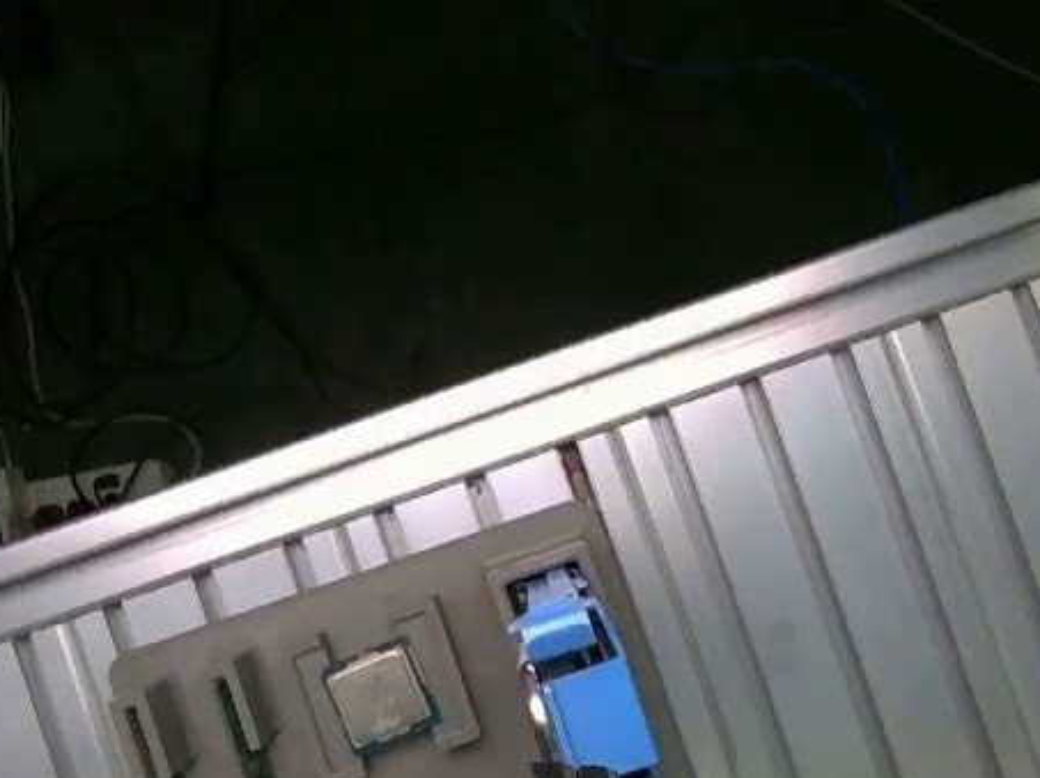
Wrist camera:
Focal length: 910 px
> With the gripper opened to 5.1 centimetres, will the processor chip fit between the fingers? Reply YES or NO.
YES
> distance from camera to the worktop? Round it. Don't use digits.
thirty-seven centimetres
> Estimate how far the processor chip at pixel [373, 698] lies from the grey holder at pixel [446, 579] in the physical scene. Round it. Don't use digits.
five centimetres
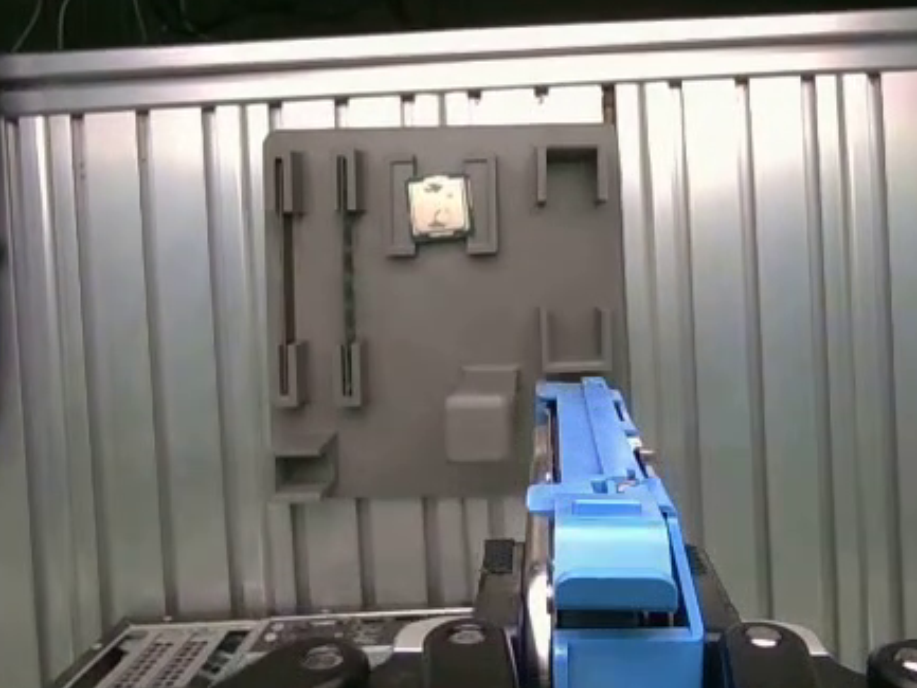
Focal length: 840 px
> With the gripper opened to 10 centimetres, will the grey fixture plate fit between the fingers? Reply YES or NO.
NO
> distance from camera to the grey fixture plate? Round it. Don't use digits.
forty-nine centimetres
> Estimate how far the ribbed metal counter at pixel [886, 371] lies from the grey fixture plate at pixel [507, 308] in the physical scene. Round it. Don't use digits.
twenty-three centimetres
